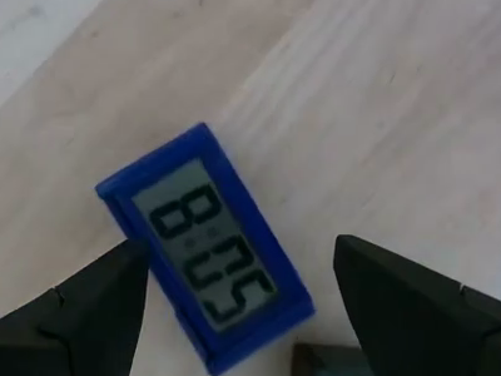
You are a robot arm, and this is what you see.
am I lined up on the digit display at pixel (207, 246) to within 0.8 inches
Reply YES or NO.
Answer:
YES
